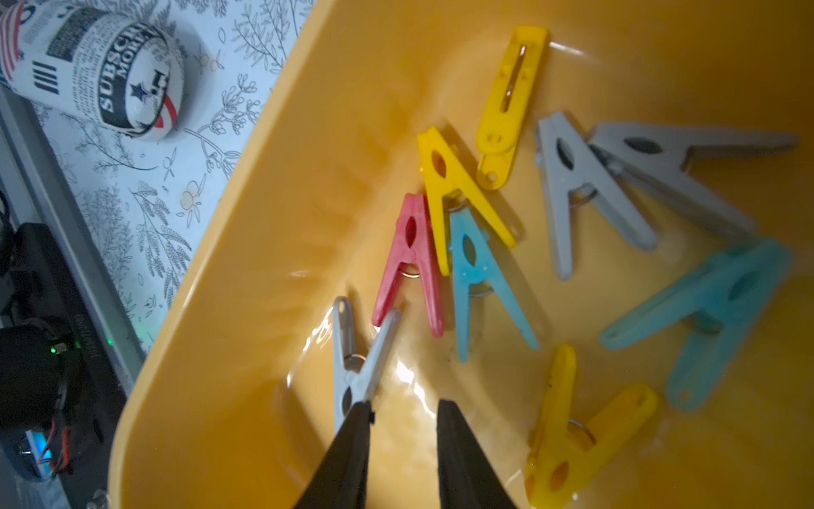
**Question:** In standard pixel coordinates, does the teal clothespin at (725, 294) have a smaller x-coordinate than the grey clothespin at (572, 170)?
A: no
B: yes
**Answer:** A

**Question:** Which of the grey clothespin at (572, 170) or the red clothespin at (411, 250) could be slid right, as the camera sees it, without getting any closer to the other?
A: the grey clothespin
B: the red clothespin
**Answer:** A

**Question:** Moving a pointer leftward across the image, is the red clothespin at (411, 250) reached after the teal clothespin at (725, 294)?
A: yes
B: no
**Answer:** A

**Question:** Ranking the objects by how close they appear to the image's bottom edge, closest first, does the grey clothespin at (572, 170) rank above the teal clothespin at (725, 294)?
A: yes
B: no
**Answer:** B

